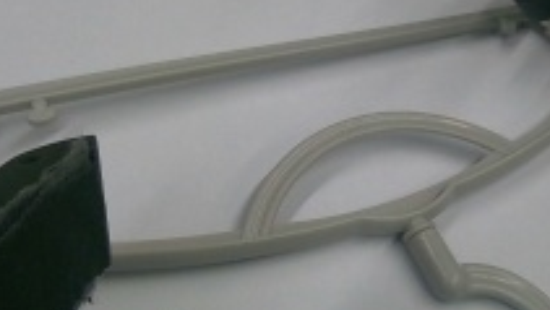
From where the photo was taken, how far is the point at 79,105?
0.832ft

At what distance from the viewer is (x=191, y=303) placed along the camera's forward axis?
19.8 centimetres

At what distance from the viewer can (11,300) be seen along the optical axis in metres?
0.071

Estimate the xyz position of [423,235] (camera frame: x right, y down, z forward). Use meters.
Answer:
(0.057, 0.031, 0.214)

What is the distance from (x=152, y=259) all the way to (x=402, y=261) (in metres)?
0.090

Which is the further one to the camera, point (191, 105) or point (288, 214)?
point (191, 105)

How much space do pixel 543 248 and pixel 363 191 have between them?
0.075 meters

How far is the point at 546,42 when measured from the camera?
30.2 cm

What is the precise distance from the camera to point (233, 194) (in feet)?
0.744

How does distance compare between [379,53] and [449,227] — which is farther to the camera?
[379,53]

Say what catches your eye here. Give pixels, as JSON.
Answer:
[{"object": "hanger", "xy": [301, 186]}]

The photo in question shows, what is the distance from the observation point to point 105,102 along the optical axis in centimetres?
25.5

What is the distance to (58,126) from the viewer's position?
9.64 inches

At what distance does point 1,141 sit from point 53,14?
0.275ft

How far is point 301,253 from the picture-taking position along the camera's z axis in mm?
212

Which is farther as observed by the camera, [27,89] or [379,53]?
[379,53]

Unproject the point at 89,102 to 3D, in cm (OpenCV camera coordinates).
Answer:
(-8.0, -2.3, 25.5)

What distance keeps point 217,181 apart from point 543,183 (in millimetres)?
140
